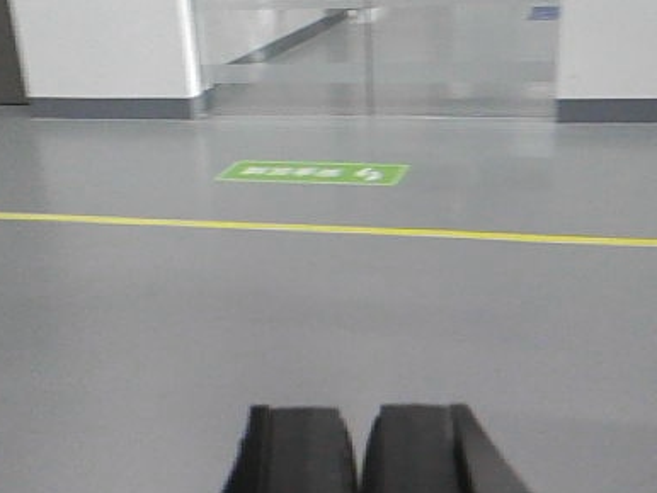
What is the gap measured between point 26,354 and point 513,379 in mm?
1151

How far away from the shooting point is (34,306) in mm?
2328

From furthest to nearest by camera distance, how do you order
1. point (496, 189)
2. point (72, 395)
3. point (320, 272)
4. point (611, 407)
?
point (496, 189)
point (320, 272)
point (72, 395)
point (611, 407)

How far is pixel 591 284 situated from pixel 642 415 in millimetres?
598

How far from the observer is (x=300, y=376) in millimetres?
1868

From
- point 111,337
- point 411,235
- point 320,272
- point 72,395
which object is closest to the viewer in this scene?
point 72,395

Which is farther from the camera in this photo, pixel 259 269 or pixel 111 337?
pixel 259 269

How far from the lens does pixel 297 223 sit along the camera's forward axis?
2781 mm

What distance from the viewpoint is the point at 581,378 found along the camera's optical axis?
177.7 centimetres

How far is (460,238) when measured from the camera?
2548 mm

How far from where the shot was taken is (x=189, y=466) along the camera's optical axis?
63.04 inches

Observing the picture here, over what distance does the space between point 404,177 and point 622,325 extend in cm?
132.4

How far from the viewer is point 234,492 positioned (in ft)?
0.346

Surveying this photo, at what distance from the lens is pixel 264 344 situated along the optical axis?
202.2 centimetres

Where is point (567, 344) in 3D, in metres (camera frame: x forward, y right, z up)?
(1.909, 0.543, -0.222)

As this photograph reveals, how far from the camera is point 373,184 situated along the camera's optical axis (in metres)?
3.094

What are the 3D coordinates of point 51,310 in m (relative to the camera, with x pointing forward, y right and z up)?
(2.297, -0.738, -0.170)

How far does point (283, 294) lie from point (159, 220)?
0.808 metres

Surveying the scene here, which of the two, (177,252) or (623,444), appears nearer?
(623,444)

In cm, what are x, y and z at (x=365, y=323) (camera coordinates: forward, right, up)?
(208.2, 9.0, -19.1)

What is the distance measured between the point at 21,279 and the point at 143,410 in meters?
0.914

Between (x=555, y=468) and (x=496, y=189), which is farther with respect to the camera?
(x=496, y=189)

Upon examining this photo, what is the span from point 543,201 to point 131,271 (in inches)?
52.80
